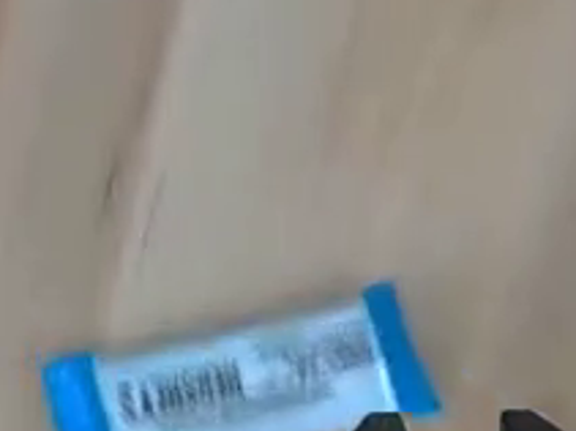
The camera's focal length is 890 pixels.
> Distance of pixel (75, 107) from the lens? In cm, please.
The range from the camera to pixel (75, 107) is 23.8 cm.
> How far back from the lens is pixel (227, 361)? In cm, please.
From the lens, pixel (227, 361) is about 22.2 cm away.
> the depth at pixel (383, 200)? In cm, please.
Looking through the camera, pixel (383, 200) is about 22.3 cm away.
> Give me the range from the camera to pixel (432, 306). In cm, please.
Seen from the camera, pixel (432, 306) lies at a depth of 21.9 cm.
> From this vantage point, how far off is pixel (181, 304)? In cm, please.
From the viewpoint of this photo, pixel (181, 304) is 22.9 cm away.
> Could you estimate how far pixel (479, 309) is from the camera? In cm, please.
From the viewpoint of this photo, pixel (479, 309) is 21.7 cm away.
